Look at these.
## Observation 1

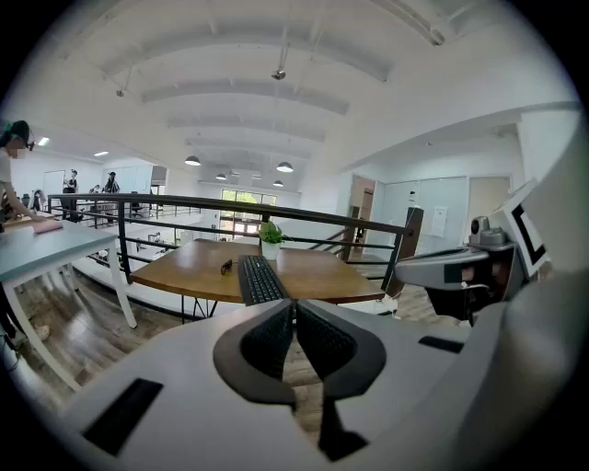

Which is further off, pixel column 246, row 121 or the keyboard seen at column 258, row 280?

pixel column 246, row 121

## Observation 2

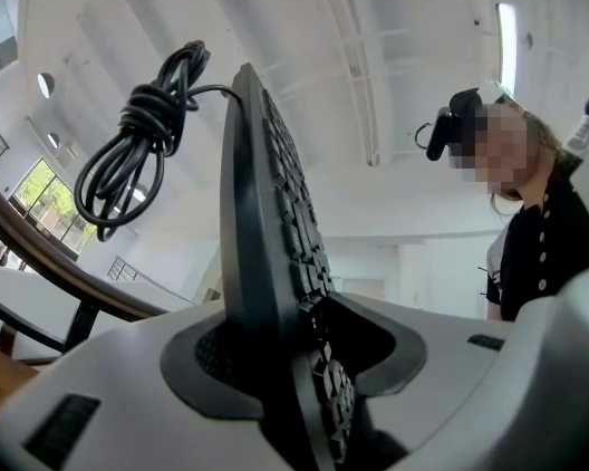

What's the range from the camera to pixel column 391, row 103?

164cm

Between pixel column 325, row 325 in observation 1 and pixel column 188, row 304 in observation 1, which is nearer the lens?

pixel column 325, row 325 in observation 1

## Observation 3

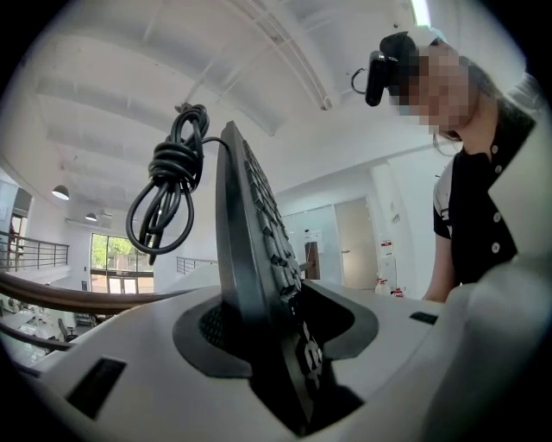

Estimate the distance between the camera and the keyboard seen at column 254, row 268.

8cm

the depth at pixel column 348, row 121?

158cm

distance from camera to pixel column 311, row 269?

163cm

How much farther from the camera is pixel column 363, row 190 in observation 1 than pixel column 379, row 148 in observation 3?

260cm

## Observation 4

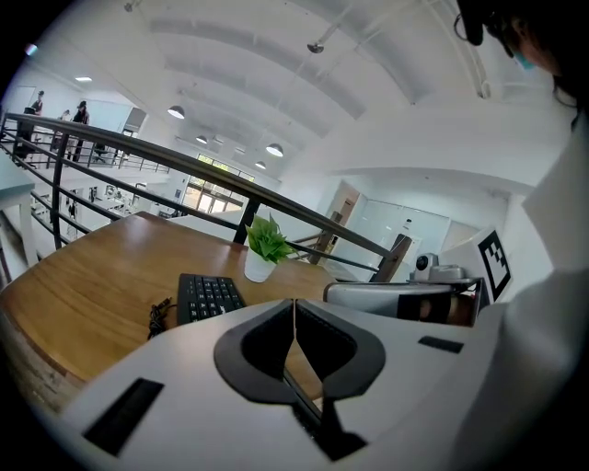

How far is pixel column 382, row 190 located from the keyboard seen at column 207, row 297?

401cm

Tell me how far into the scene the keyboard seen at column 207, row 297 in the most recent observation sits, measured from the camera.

25cm

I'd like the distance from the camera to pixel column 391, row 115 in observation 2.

178cm

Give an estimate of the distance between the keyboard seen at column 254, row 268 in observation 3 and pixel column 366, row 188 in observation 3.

366cm

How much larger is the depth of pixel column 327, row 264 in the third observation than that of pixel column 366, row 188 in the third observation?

54cm

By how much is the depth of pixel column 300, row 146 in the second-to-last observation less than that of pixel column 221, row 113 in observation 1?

88cm

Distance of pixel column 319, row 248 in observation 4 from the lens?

272cm

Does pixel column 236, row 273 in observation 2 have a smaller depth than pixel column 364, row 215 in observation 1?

yep

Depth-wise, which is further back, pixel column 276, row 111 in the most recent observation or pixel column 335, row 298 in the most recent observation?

pixel column 276, row 111 in the most recent observation

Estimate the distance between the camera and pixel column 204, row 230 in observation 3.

378cm

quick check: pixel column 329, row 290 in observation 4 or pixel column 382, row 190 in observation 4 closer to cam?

pixel column 329, row 290 in observation 4

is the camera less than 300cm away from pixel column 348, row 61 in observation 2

yep

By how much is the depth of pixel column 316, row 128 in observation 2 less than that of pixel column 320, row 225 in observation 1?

52cm

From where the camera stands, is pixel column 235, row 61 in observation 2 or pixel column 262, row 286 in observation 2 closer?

pixel column 262, row 286 in observation 2

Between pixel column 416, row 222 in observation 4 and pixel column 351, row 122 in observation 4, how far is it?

292cm

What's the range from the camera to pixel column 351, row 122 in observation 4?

278cm

